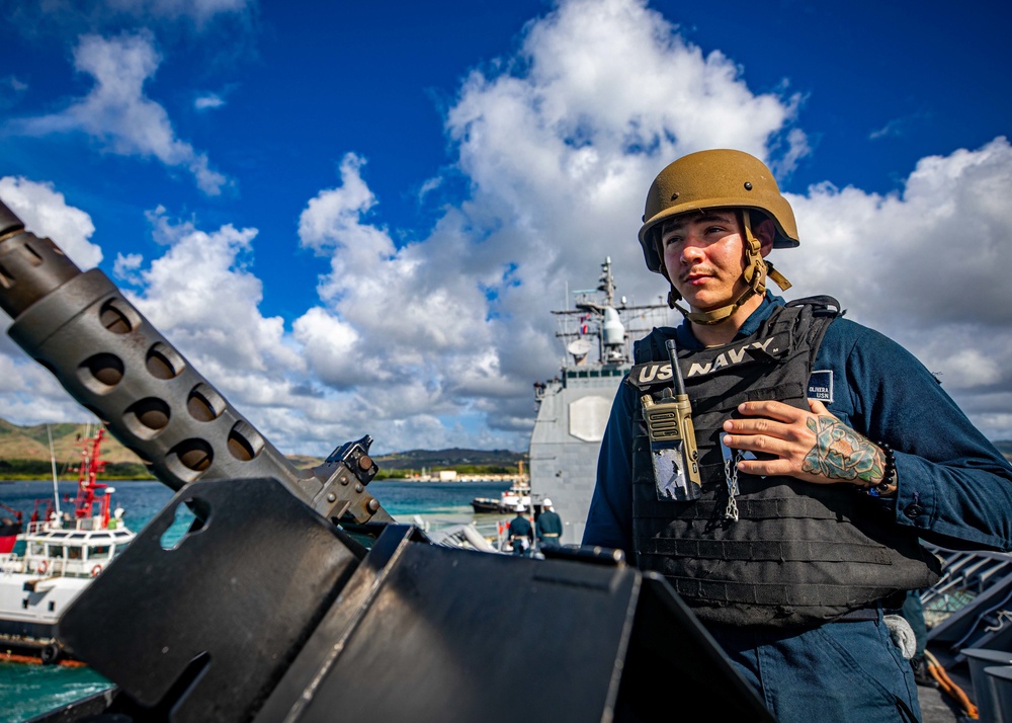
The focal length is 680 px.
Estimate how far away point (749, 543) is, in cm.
93.6
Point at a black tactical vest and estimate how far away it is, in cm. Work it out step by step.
Pixel: (775, 515)
Edges: (657, 330), (821, 622)
Size in pixels = √((821 - 657)² + (622 - 330)²) = 335 px
True size ≈ 46.7 cm
Depth = focal length × true size / size in pixels = 680 × 46.7 / 335 = 94.8 cm
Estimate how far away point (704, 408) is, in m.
1.033
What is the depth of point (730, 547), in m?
0.950
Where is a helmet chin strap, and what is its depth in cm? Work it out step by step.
Pixel: (748, 274)
Edges: (689, 320), (762, 257)
Size in pixels = √((762 - 689)² + (320 - 257)²) = 96 px
True size ≈ 15.3 cm
Depth = focal length × true size / size in pixels = 680 × 15.3 / 96 = 108.4 cm
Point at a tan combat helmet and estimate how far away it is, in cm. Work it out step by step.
Pixel: (719, 193)
Edges: (686, 157), (761, 295)
Size in pixels = √((761 - 686)² + (295 - 157)²) = 157 px
True size ≈ 25.5 cm
Depth = focal length × true size / size in pixels = 680 × 25.5 / 157 = 110.4 cm
